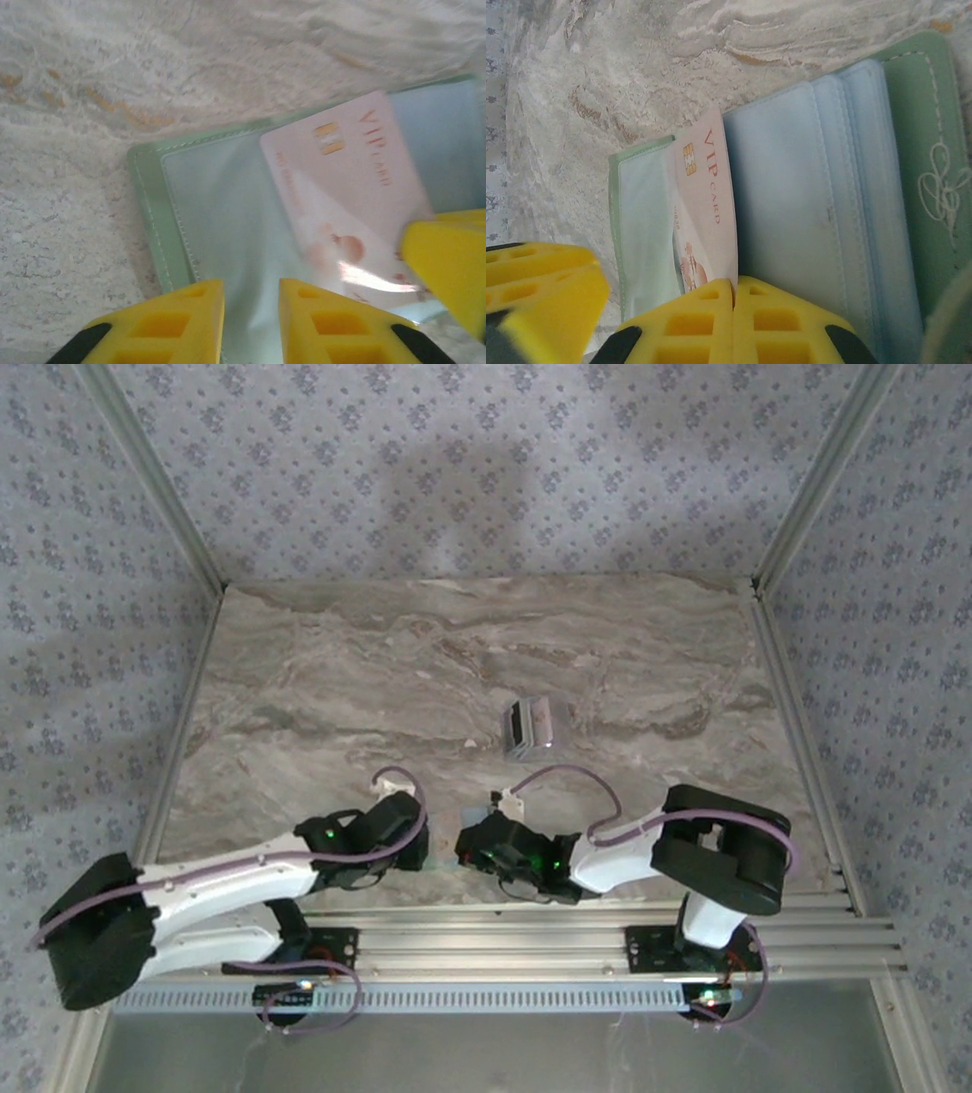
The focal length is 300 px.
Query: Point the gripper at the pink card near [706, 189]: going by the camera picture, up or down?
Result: up
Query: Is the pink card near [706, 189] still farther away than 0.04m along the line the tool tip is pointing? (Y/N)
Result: N
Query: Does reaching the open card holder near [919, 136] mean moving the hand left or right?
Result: right
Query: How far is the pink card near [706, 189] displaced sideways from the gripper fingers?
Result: left by 0.009m
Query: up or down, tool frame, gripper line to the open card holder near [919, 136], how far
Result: up by 0.053m
